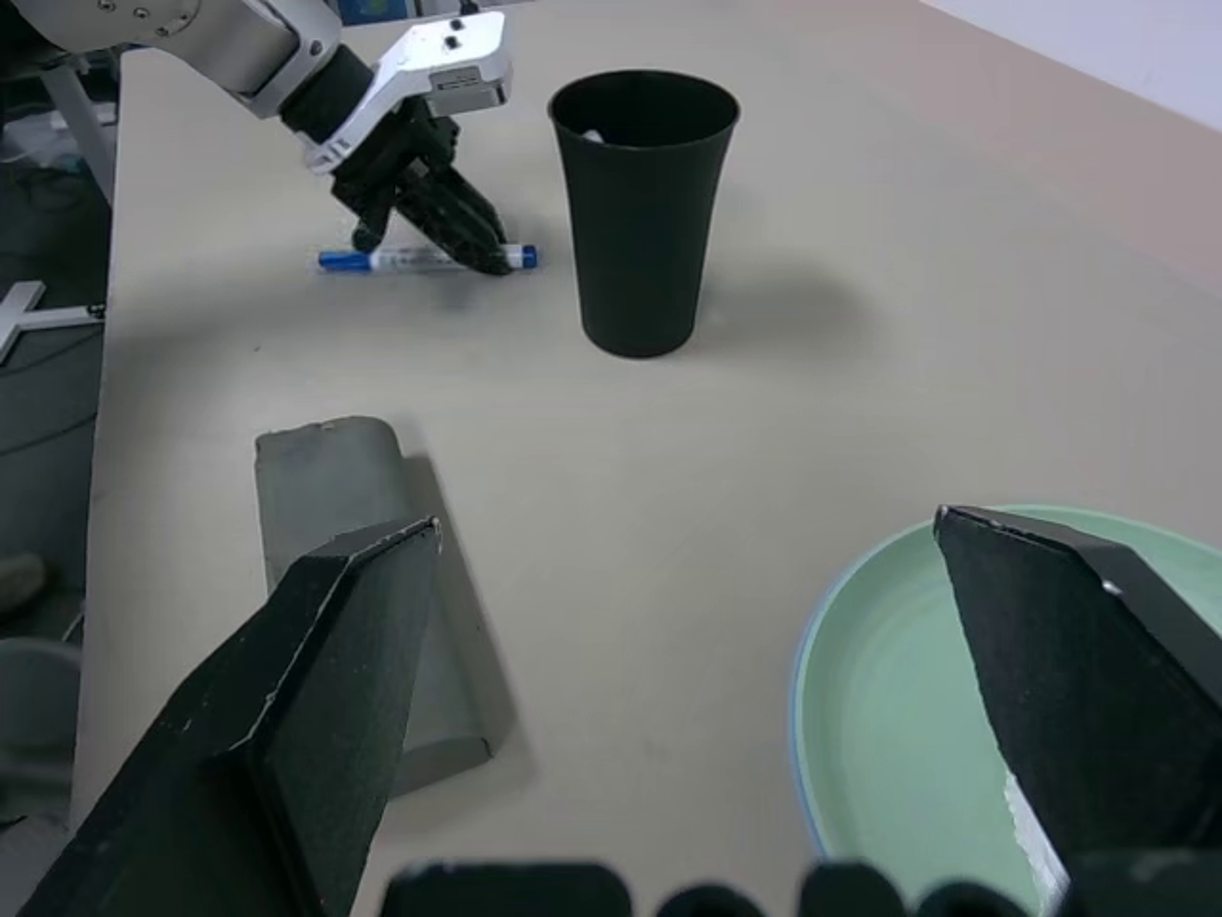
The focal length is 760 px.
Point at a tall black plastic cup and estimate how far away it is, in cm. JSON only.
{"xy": [634, 304], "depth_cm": 37.4}
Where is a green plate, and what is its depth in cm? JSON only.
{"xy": [898, 763], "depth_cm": 23.3}
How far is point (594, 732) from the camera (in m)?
0.255
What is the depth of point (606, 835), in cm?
23.1
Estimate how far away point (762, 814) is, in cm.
23.5
